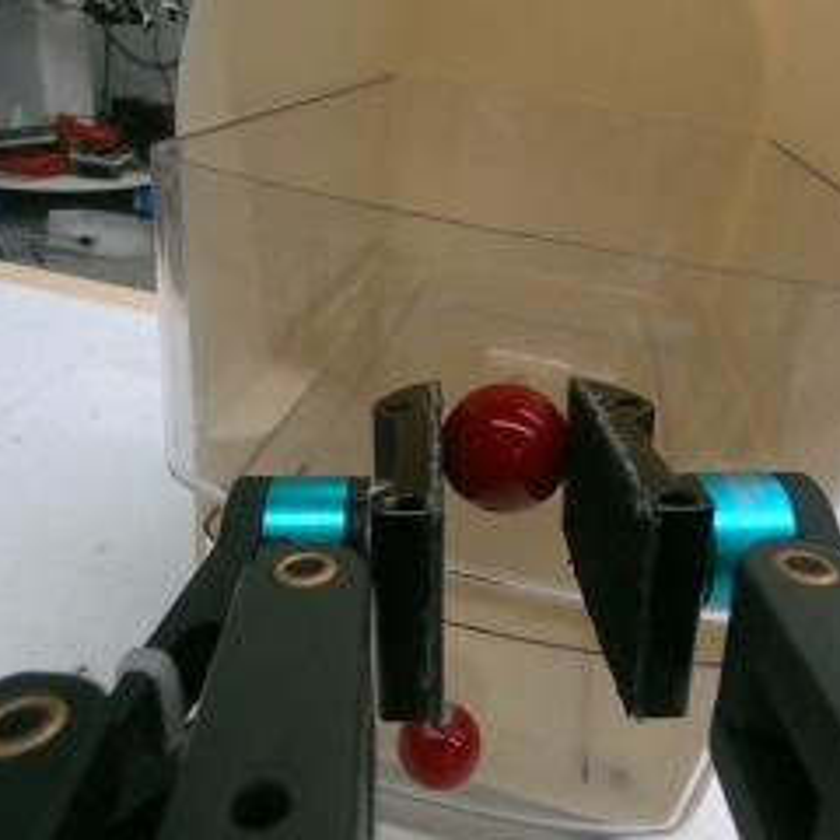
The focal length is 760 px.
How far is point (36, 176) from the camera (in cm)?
257.5
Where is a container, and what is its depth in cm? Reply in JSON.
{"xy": [446, 236], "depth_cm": 12.2}
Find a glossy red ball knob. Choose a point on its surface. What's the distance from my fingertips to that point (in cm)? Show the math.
Where the fingertips would meet: pixel (486, 463), depth ≈ 11.2 cm
Glossy red ball knob: pixel (505, 425), depth ≈ 9.8 cm
Forward = object depth - fingertip depth = 9.8 - 11.2 = -1.4 cm
Right of the fingertips ≈ 0.1 cm
Down from the fingertips ≈ -0.6 cm
Distance = √(forward² + right² + down²) = √((-1.4)² + 0.1² + (-0.6)²) = 1.5 cm
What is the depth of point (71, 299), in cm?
46.0
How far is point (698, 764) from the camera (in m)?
0.171
